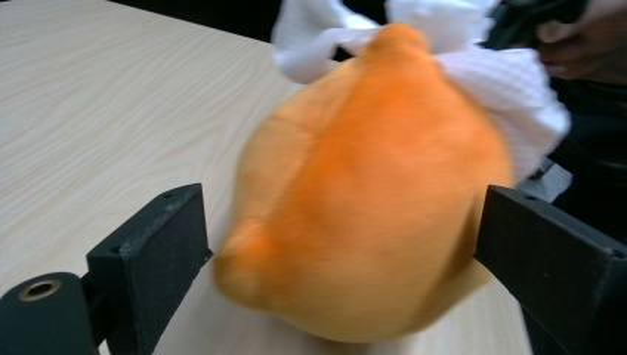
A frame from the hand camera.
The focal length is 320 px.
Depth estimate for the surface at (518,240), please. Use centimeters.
7.9 cm.
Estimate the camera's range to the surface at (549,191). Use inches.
58.7 in.
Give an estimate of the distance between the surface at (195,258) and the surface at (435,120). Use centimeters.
8.5 cm.
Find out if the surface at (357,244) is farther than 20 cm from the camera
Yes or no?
No.
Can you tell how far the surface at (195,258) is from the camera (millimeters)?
92 mm.
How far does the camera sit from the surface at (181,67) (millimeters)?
345 mm.
